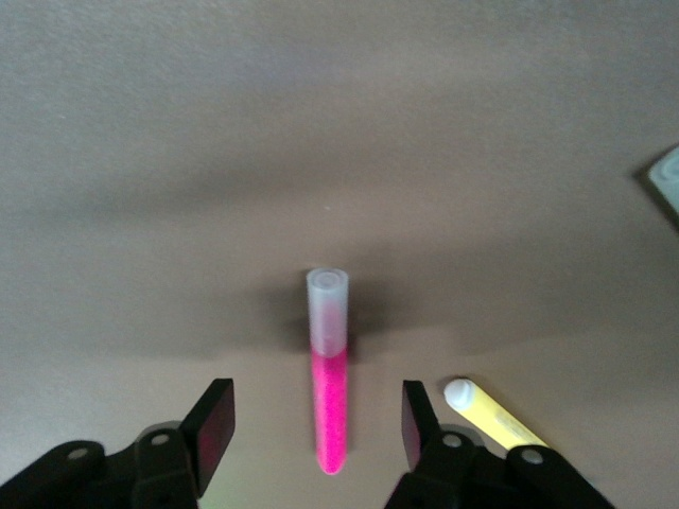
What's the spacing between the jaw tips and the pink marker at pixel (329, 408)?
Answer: It measures 31 mm.
